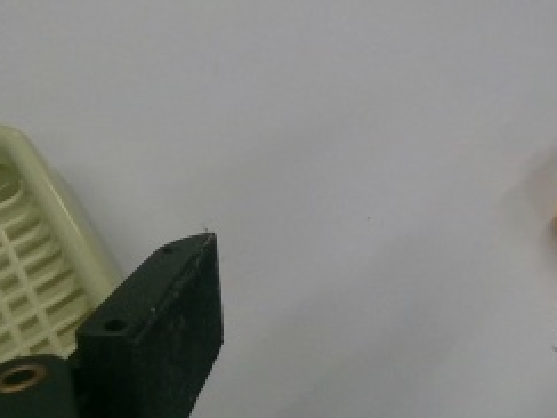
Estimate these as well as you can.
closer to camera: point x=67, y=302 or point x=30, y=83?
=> point x=67, y=302
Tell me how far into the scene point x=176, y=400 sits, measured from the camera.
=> 7.8 cm
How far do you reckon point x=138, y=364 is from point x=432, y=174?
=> 16.4 cm
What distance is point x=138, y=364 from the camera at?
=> 6.7 cm
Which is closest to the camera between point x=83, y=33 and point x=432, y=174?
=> point x=432, y=174
